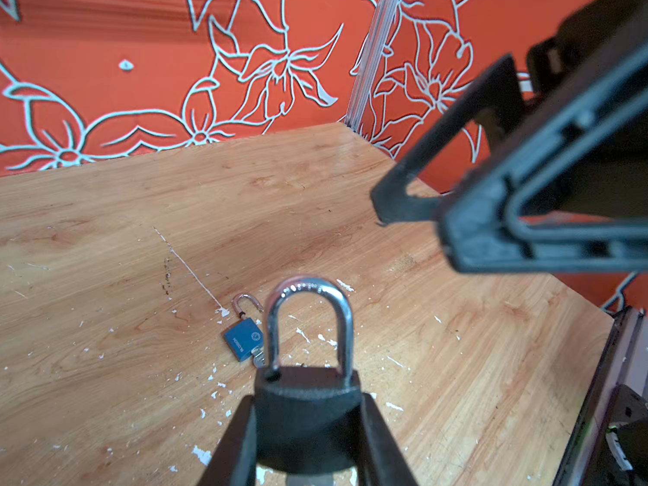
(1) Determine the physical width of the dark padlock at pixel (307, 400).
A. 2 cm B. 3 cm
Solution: B
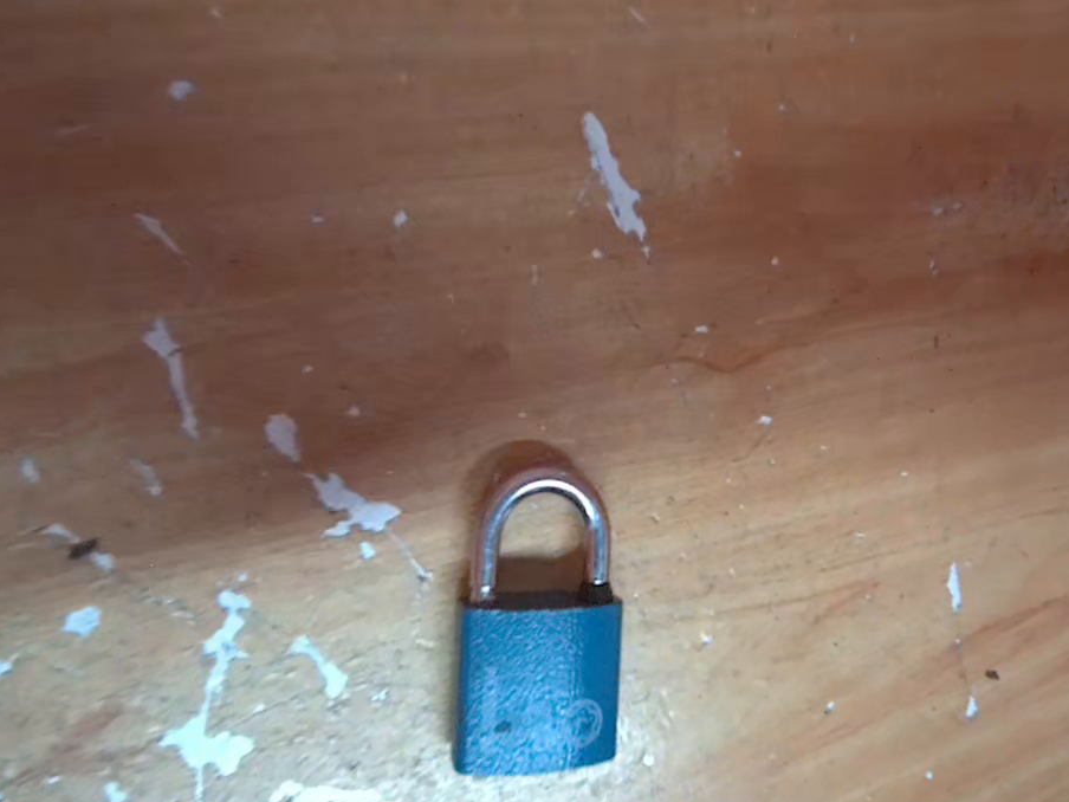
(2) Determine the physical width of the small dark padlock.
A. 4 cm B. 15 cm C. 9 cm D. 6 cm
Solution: A
